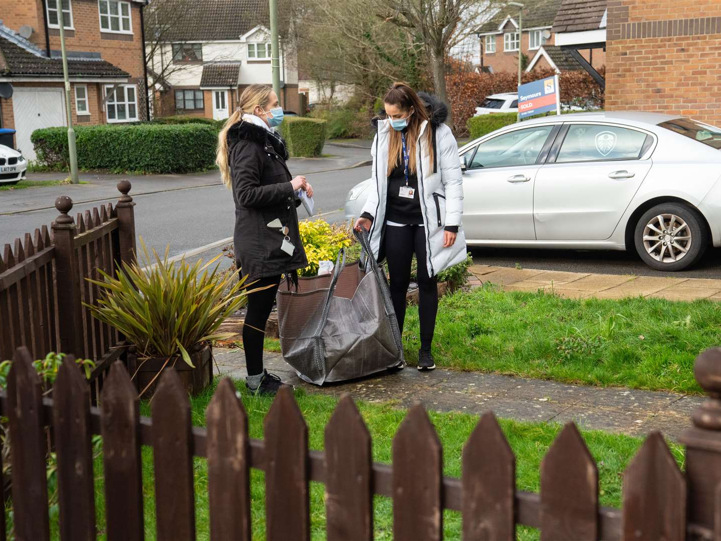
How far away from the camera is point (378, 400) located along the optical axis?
4948 millimetres

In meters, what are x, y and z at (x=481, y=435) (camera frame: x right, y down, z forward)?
(0.25, 0.34, 1.86)

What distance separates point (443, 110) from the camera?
18.0 ft

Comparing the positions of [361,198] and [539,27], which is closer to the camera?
[361,198]

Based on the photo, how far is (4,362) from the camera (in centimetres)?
297

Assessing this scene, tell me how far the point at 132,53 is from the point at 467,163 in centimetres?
3199

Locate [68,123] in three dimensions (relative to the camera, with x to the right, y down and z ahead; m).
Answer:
(-6.93, -3.49, 21.78)

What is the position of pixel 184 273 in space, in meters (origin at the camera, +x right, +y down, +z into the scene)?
(-0.91, 0.01, 4.74)

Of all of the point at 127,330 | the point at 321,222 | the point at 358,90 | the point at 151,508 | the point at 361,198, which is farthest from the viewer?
the point at 358,90

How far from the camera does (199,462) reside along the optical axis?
13.2 ft

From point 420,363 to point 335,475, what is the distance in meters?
3.44

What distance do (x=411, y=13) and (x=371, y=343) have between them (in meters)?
17.1

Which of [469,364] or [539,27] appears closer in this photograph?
[469,364]

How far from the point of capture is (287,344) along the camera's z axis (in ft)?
17.4

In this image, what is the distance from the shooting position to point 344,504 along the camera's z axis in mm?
2089

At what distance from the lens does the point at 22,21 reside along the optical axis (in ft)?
103

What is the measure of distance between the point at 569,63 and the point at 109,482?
48.4 meters

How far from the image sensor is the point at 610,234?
899 cm

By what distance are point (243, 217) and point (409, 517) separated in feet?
10.5

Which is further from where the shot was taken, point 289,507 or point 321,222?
point 321,222

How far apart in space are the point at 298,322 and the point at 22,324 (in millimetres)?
1846

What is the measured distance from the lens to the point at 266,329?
6.62 m

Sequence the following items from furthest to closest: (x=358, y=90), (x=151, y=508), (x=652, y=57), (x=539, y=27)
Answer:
(x=539, y=27)
(x=358, y=90)
(x=652, y=57)
(x=151, y=508)
